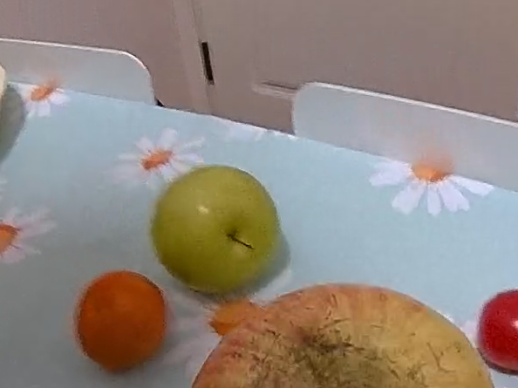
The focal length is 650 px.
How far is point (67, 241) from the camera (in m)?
0.314
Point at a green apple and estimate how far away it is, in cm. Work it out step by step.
Position in the image: (215, 232)
Edges: (180, 281), (251, 175)
Apparent size = sqrt((251 - 180)^2 + (281 - 175)^2) = 128 px
Real size ≈ 5.2 cm
Distance from the camera = focal length * real size / apparent size = 650 * 5.2 / 128 = 26.4 cm
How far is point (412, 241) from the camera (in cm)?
30.0
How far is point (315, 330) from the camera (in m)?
0.123
